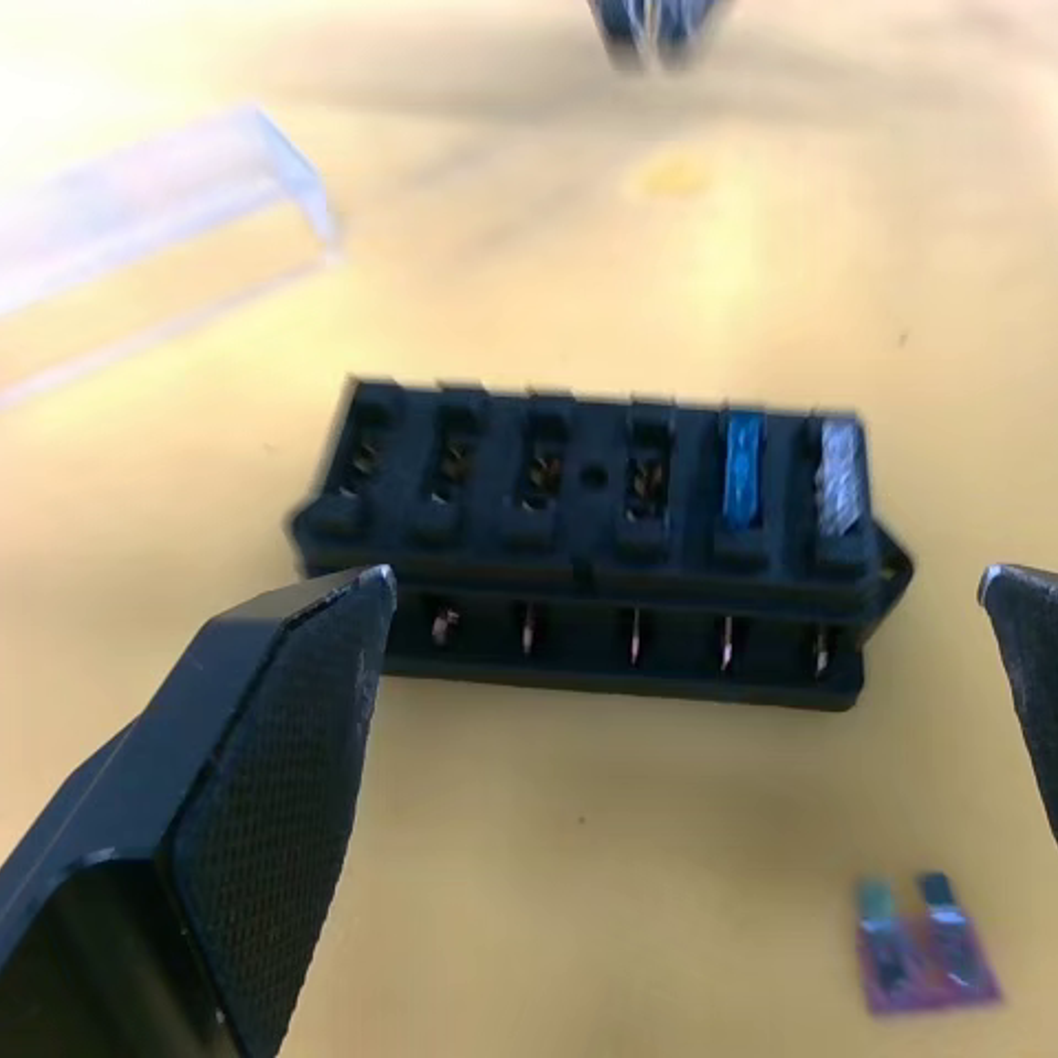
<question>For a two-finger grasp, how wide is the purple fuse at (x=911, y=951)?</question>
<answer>around 1.7 cm</answer>
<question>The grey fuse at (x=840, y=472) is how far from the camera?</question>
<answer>around 13.4 cm</answer>
